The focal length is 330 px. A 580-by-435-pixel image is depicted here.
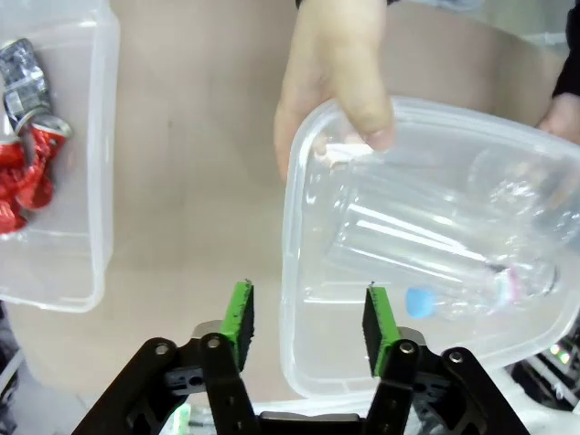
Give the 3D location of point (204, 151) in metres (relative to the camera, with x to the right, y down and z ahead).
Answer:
(-0.096, -0.075, 0.361)

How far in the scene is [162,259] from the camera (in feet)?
1.29

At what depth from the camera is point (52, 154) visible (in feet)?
1.01

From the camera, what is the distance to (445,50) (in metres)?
0.36

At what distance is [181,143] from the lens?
1.162 feet

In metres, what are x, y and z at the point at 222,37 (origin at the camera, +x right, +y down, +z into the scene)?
(-0.074, -0.199, 0.323)

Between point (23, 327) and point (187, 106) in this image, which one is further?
point (23, 327)

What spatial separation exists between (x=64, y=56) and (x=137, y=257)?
10.67 inches

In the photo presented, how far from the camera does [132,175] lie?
35.7cm

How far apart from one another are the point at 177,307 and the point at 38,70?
1.163 ft

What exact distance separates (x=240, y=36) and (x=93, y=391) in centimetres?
58.4

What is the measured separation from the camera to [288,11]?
32.3 centimetres

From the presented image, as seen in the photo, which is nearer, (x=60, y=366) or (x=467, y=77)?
(x=467, y=77)

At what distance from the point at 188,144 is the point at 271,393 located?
0.40 metres

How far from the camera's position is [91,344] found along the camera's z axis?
1.362 feet

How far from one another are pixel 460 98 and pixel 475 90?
2.9 cm

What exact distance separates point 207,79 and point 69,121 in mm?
177

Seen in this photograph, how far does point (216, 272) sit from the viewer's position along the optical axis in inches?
16.02

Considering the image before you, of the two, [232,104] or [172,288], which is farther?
[172,288]

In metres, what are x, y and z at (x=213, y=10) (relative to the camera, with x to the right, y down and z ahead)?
(-0.085, -0.230, 0.312)

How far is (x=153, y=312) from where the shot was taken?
412 millimetres
